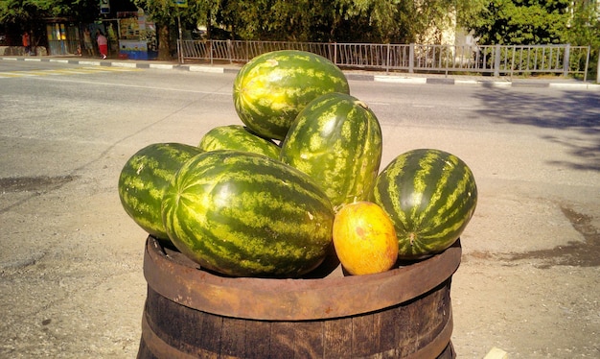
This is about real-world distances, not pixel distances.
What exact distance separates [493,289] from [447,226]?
2363 millimetres

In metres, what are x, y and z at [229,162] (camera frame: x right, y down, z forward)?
(-0.25, -0.06, 1.93)

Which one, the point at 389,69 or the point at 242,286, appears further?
the point at 389,69

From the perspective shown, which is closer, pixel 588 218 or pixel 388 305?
pixel 388 305

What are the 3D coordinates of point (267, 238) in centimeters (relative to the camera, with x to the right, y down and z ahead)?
(-11, 20, 185)

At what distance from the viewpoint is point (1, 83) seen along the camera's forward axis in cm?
1670

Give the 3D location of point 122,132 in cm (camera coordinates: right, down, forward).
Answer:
(-311, -81, 950)

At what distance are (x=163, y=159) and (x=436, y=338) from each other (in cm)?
133

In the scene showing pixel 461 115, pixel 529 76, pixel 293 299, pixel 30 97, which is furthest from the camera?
pixel 529 76

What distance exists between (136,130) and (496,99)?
887 cm

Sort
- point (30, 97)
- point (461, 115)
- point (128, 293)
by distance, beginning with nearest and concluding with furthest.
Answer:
point (128, 293), point (461, 115), point (30, 97)

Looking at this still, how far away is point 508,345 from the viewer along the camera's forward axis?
3.54 meters

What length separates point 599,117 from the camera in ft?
35.3

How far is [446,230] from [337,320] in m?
0.65

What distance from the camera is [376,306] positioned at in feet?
5.83

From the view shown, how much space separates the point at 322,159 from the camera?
90.0 inches

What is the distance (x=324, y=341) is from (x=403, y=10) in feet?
70.9

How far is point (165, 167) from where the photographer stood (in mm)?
2311

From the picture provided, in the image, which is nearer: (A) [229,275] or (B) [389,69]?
(A) [229,275]

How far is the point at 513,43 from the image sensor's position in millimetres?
20219

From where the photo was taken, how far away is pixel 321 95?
2.71 meters

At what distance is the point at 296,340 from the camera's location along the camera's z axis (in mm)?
1759

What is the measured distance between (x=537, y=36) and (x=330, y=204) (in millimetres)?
20295
